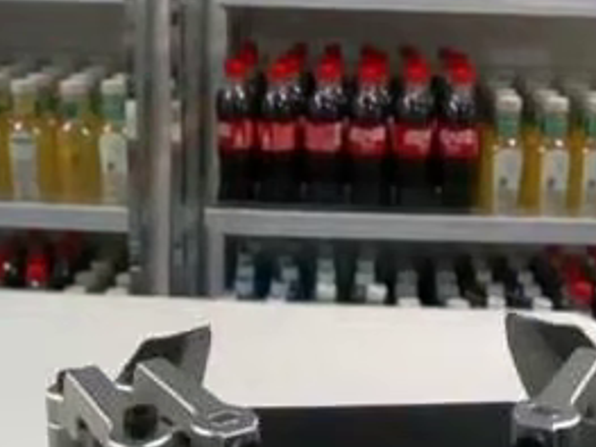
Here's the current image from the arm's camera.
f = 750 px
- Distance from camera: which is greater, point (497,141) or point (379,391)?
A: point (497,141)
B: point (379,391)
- A: point (497,141)
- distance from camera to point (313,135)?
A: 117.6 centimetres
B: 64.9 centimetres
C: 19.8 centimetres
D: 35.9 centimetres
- A: 117.6 centimetres
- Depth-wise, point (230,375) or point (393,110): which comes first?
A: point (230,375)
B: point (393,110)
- A: point (230,375)
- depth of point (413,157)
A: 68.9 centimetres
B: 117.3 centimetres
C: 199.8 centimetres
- B: 117.3 centimetres
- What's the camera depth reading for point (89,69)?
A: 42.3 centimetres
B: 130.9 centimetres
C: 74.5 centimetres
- B: 130.9 centimetres
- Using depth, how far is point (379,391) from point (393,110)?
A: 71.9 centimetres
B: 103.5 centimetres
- A: 71.9 centimetres
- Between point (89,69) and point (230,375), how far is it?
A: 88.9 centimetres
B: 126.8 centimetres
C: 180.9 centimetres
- A: 88.9 centimetres
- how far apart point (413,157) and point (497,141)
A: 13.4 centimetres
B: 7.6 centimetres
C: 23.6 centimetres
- A: 13.4 centimetres
